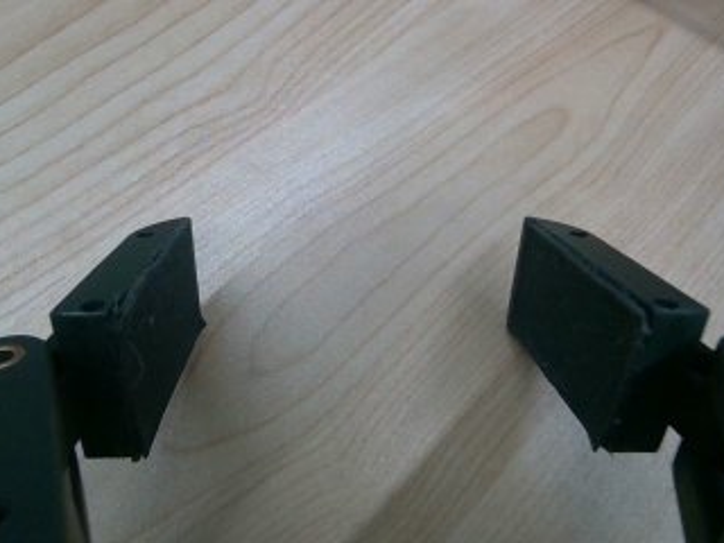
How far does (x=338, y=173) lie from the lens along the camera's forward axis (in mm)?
120

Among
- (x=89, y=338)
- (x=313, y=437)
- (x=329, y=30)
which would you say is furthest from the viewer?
(x=329, y=30)

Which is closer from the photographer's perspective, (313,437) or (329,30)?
(313,437)

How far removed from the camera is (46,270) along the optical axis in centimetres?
10.4

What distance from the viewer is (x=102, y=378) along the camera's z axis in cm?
6.6

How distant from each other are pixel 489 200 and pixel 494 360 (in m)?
0.039

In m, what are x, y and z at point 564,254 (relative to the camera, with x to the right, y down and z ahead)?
(0.032, -0.003, 0.081)

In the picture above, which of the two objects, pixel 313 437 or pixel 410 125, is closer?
pixel 313 437

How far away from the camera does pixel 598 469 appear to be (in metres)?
0.096

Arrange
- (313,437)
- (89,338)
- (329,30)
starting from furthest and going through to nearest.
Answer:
(329,30) > (313,437) > (89,338)

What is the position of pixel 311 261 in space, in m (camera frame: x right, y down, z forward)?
(-0.012, -0.002, 0.110)

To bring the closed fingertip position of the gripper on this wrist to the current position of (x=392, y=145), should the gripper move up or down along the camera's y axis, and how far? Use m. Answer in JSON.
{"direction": "up", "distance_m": 0.027}

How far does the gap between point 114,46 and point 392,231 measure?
0.313ft

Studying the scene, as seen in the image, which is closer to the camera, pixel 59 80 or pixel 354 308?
pixel 354 308

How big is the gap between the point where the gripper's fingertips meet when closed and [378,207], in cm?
1.6

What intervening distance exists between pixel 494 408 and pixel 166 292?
0.217ft

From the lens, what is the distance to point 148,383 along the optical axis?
2.88 inches

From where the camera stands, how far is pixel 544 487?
94mm

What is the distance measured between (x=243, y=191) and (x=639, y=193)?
0.316 feet

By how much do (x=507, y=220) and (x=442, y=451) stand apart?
5.5cm

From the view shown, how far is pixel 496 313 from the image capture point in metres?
0.108

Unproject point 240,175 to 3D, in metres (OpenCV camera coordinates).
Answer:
(-0.030, -0.023, 0.118)

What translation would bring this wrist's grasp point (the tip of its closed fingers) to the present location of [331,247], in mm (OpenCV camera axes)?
(-4, -1, 4)

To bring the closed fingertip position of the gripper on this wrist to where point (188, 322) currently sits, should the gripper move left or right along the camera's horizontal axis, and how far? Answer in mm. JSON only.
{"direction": "left", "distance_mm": 30}

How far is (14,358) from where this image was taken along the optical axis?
63 millimetres

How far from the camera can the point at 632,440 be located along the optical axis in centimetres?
7.1

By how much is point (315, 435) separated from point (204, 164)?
0.228 ft
